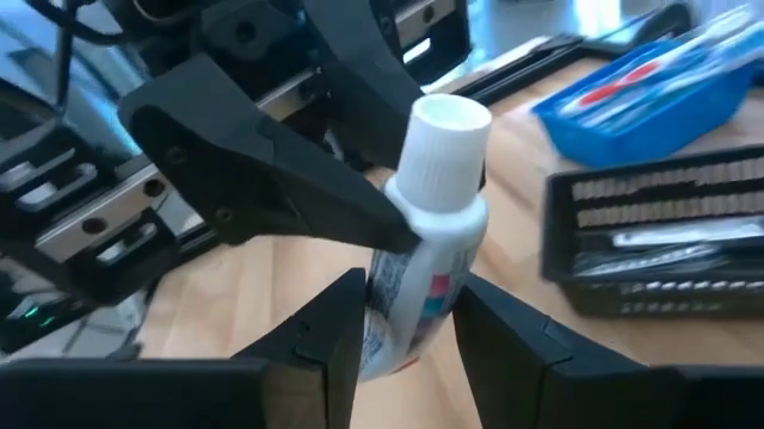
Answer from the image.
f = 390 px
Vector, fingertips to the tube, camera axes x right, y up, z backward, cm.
(-0.2, 0.5, 2.4)
